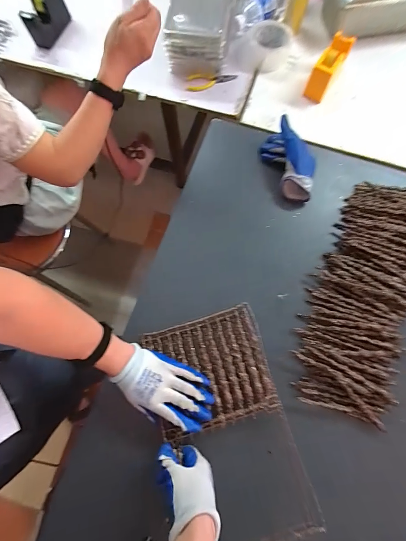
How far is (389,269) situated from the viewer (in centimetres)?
53.3

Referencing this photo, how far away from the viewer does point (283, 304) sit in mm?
571

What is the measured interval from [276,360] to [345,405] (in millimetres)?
139

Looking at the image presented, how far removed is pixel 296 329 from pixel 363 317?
0.13 metres

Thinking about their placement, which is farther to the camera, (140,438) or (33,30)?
(33,30)

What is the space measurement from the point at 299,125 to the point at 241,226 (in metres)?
0.32

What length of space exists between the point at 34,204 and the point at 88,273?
65.8 centimetres

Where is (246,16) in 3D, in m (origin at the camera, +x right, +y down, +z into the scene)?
(0.116, -0.684, 0.726)

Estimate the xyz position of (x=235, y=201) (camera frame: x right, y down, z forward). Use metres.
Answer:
(0.077, -0.163, 0.639)

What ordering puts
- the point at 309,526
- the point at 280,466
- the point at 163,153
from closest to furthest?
the point at 309,526, the point at 280,466, the point at 163,153

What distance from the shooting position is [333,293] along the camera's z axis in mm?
535

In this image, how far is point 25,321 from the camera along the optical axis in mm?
304

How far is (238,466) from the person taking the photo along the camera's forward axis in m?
0.47

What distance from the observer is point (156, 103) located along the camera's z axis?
1086 mm

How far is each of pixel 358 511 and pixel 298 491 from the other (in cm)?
13.1

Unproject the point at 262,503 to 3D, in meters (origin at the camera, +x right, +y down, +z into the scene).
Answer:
(0.094, 0.369, 0.427)

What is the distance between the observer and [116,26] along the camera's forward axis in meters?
0.47

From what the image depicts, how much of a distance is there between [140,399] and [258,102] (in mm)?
734

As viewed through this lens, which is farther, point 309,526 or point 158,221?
point 158,221

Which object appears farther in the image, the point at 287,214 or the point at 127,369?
the point at 287,214

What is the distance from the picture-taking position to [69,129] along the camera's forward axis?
523 mm

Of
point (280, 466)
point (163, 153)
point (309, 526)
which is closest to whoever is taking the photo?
point (309, 526)

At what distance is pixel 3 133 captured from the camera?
1.589 ft
